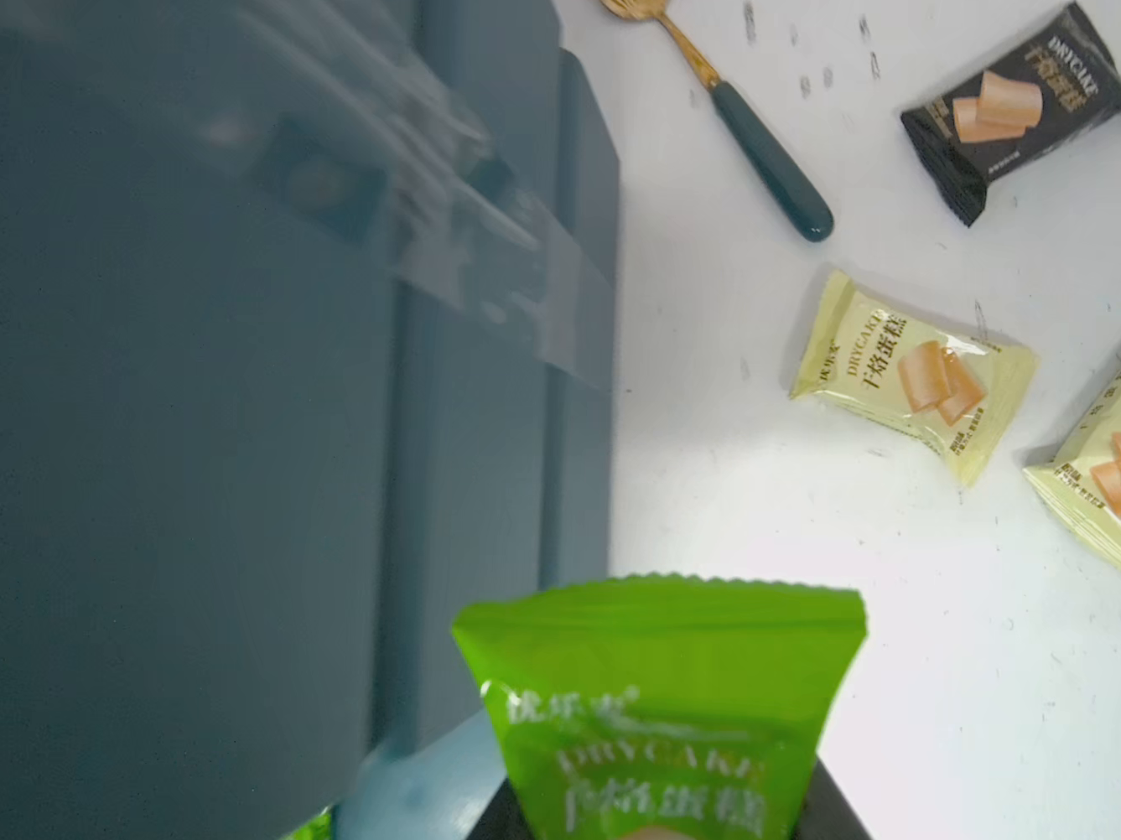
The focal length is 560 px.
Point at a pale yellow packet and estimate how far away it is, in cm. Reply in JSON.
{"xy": [941, 386], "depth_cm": 22.6}
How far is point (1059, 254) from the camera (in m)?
0.24
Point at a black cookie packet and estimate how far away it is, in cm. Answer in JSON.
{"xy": [1047, 92], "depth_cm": 23.7}
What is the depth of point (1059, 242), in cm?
23.7
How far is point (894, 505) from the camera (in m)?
0.24
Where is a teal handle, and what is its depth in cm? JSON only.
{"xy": [784, 179], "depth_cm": 25.2}
